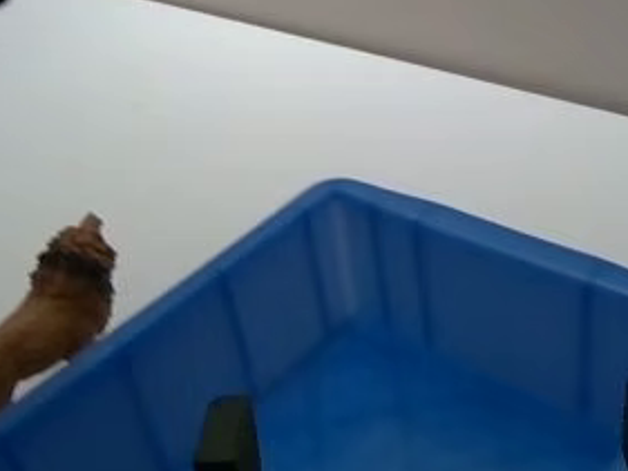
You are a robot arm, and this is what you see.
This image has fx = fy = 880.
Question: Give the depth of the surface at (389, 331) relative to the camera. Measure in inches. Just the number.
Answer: 15.4

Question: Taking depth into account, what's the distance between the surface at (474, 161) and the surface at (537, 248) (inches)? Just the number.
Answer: 7.6

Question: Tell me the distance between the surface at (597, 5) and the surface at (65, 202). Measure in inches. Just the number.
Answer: 13.2

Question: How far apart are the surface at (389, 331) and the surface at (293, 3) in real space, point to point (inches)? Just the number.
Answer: 14.1

